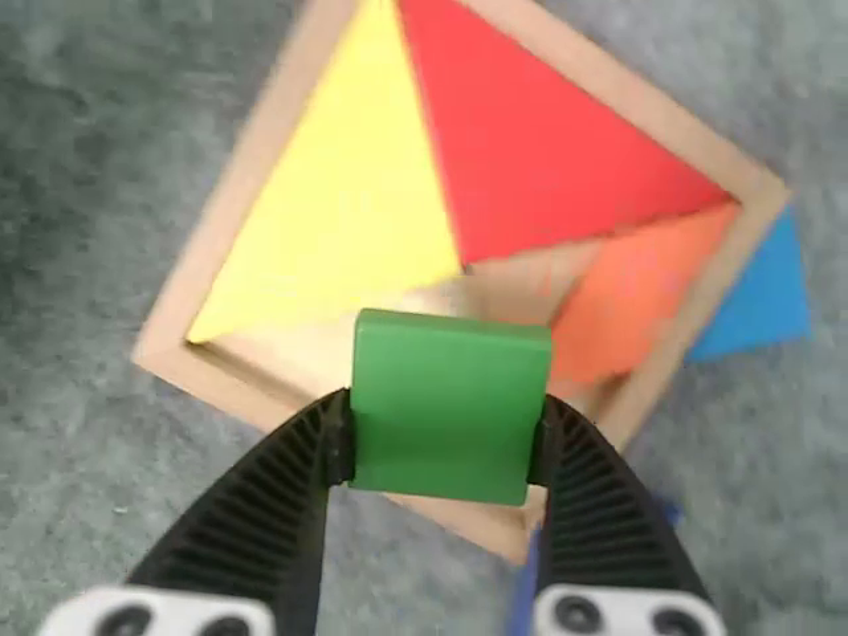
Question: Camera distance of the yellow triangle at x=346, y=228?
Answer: 14.7 centimetres.

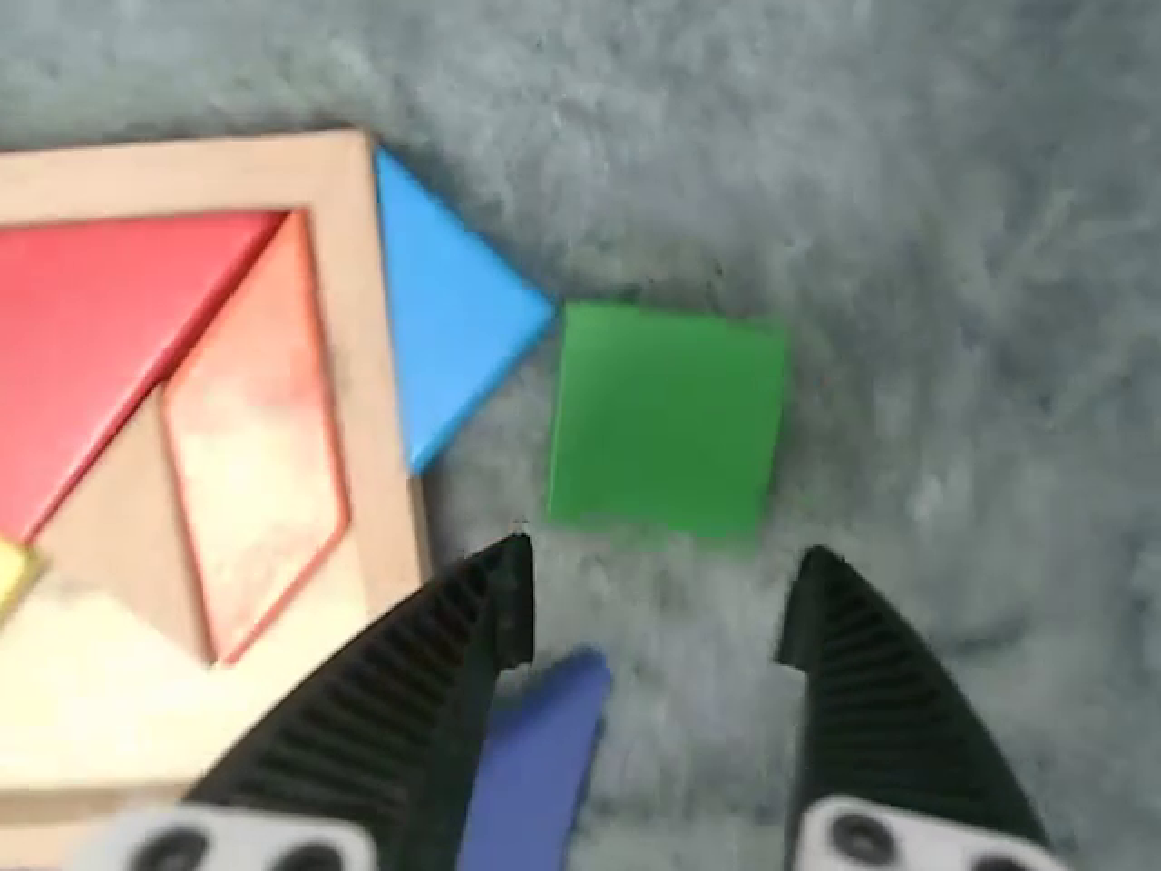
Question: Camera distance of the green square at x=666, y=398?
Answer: 12.8 centimetres.

